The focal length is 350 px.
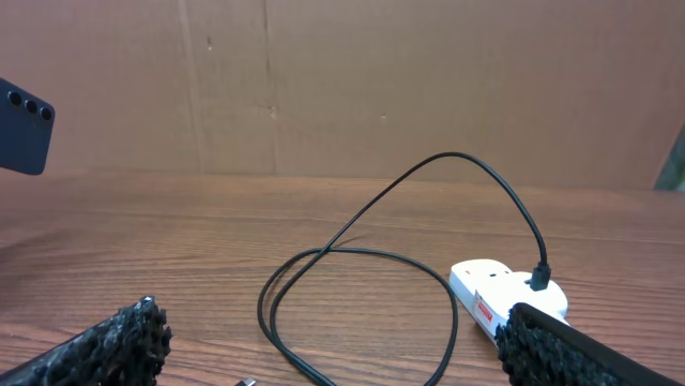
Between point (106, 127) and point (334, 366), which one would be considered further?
point (106, 127)

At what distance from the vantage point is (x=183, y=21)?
0.56 meters

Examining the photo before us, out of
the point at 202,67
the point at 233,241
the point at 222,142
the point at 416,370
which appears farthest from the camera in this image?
the point at 222,142

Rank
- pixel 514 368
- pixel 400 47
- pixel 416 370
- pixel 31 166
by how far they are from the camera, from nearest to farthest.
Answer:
pixel 514 368
pixel 416 370
pixel 31 166
pixel 400 47

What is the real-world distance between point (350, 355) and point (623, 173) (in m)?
0.59

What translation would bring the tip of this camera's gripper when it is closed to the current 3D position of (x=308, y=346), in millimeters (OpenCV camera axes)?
(-27, 102, 210)

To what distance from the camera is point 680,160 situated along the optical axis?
22.63 inches

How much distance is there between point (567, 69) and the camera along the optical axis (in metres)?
0.53

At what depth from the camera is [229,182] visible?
62.0 centimetres

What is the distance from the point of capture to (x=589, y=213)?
519 mm

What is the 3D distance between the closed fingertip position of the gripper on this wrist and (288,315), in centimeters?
26.4

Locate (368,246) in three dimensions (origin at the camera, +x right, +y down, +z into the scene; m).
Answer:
(0.037, 0.069, 0.445)

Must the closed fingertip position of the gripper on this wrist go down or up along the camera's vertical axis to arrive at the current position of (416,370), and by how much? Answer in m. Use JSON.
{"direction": "down", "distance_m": 0.112}

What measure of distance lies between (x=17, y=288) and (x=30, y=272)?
2.8 centimetres

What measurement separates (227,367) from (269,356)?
35mm

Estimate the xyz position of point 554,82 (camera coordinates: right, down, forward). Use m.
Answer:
(0.340, -0.173, 0.543)

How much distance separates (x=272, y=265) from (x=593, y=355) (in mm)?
370

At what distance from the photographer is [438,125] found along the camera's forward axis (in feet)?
1.93

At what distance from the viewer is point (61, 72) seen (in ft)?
2.00

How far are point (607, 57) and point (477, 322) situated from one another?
477 mm

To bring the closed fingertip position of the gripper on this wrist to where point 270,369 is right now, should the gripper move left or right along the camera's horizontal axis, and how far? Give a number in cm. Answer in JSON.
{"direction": "left", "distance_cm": 5.7}

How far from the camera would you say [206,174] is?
65.7cm

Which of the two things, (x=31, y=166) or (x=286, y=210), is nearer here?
(x=31, y=166)

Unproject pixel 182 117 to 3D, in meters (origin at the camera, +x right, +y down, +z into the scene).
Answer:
(-0.283, -0.133, 0.623)

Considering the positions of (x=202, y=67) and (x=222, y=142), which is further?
(x=222, y=142)

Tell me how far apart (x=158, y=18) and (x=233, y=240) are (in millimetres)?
390

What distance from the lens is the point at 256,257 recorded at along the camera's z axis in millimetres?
421
